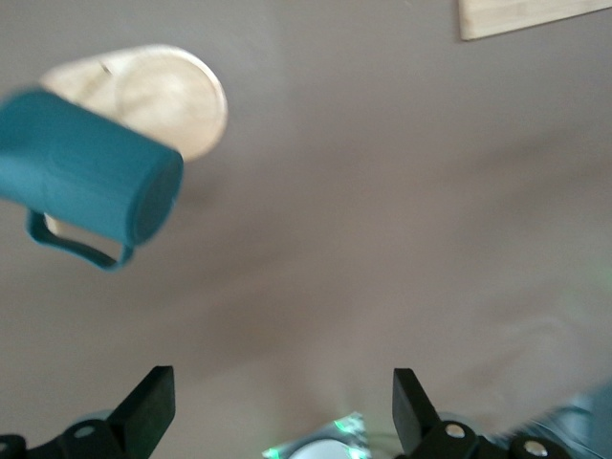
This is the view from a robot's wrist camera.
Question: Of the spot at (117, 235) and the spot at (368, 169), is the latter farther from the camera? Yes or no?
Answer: Yes.

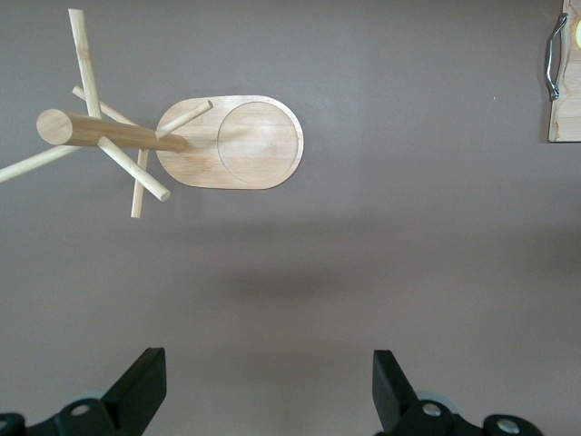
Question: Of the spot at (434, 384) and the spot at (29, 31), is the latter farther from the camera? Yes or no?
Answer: No.

